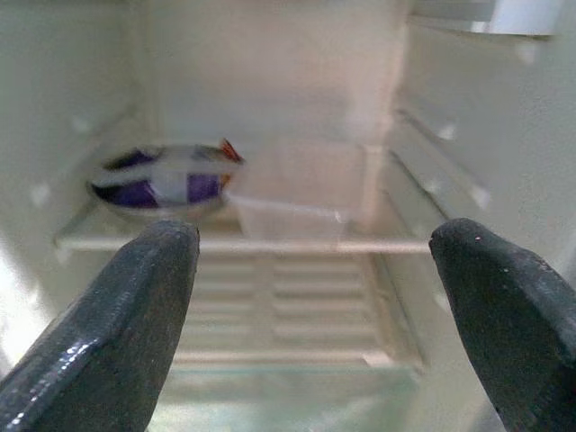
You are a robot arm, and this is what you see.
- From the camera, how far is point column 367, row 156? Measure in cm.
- roughly 52 cm
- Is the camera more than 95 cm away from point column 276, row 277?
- no
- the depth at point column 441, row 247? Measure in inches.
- roughly 4 in
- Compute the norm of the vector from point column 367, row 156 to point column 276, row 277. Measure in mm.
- roughly 211 mm
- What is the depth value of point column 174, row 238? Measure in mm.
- roughly 83 mm
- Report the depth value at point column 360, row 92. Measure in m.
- roughly 0.48 m
